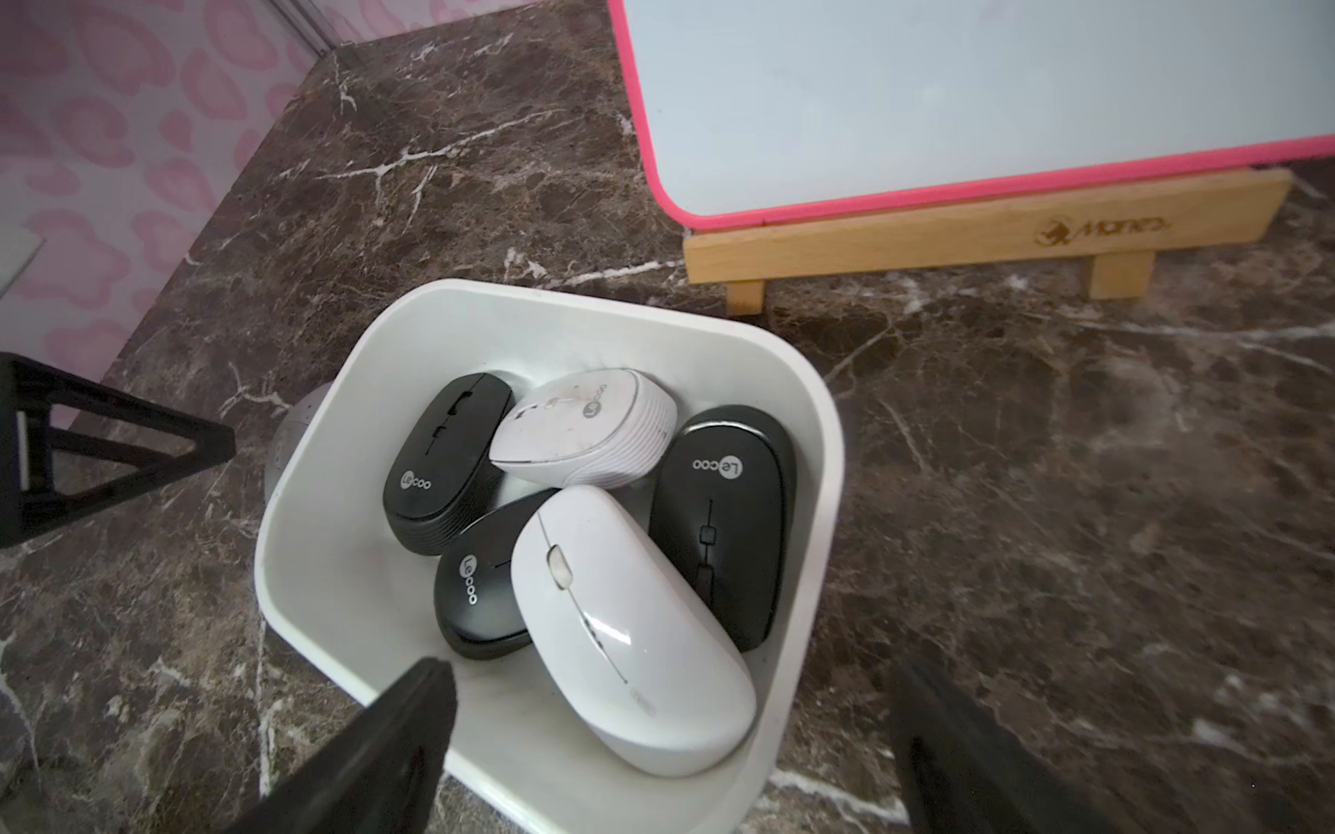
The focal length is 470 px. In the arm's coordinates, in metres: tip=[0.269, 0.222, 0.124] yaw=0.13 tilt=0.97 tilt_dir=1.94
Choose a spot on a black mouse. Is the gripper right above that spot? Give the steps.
Black mouse: pixel (720, 519)
Where the gripper would land: (739, 679)
Gap right in the image ≈ -0.004 m
Gap up in the image ≈ 0.053 m
Image right, in the arm's axes = (cos(yaw), sin(yaw)) = (cos(0.13), sin(0.13)) = (0.992, 0.130)
Image up, in the arm's axes = (-sin(yaw), cos(yaw)) = (-0.130, 0.992)
Move = gap right * image right + gap up * image up = -0.004 * (0.992, 0.130) + 0.053 * (-0.130, 0.992) = (-0.011, 0.052) m
Goal = tip + move = (0.269, 0.222) + (-0.011, 0.052) = (0.258, 0.274) m
Distance to move = sqrt((-0.011)^2 + 0.052^2) = 0.053 m
Lined up (within 0.02 m)? 0.053 >= 0.02, so no
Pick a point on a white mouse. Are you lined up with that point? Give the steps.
White mouse: pixel (642, 658)
Where the gripper would land: (739, 679)
Gap right in the image ≈ -0.031 m
Gap up in the image ≈ 0.005 m
Image right, in the arm's axes = (cos(yaw), sin(yaw)) = (cos(0.13), sin(0.13)) = (0.992, 0.130)
Image up, in the arm's axes = (-sin(yaw), cos(yaw)) = (-0.130, 0.992)
Move = gap right * image right + gap up * image up = -0.031 * (0.992, 0.130) + 0.005 * (-0.130, 0.992) = (-0.031, 0.001) m
Goal = tip + move = (0.269, 0.222) + (-0.031, 0.001) = (0.238, 0.223) m
Distance to move = sqrt((-0.031)^2 + 0.001^2) = 0.031 m
Lined up (within 0.02 m)? 0.031 >= 0.02, so no
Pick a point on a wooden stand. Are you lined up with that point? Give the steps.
Wooden stand: pixel (1110, 224)
Where the gripper would land: (739, 679)
Gap right in the image ≈ 0.140 m
Gap up in the image ≈ 0.128 m
Image right, in the arm's axes = (cos(yaw), sin(yaw)) = (cos(0.13), sin(0.13)) = (0.992, 0.130)
Image up, in the arm's axes = (-sin(yaw), cos(yaw)) = (-0.130, 0.992)
Move = gap right * image right + gap up * image up = 0.140 * (0.992, 0.130) + 0.128 * (-0.130, 0.992) = (0.122, 0.145) m
Goal = tip + move = (0.269, 0.222) + (0.122, 0.145) = (0.391, 0.367) m
Distance to move = sqrt(0.122^2 + 0.145^2) = 0.189 m
Lined up (within 0.02 m)? 0.189 >= 0.02, so no
